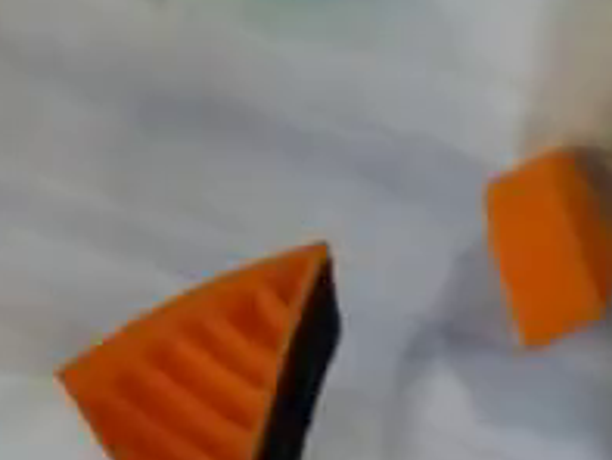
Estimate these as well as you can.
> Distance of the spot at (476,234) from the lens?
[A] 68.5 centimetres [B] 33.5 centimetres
[B]
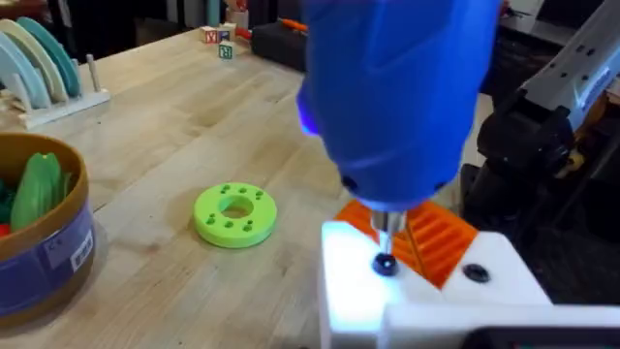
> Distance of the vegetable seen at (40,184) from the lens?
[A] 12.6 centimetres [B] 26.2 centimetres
[B]
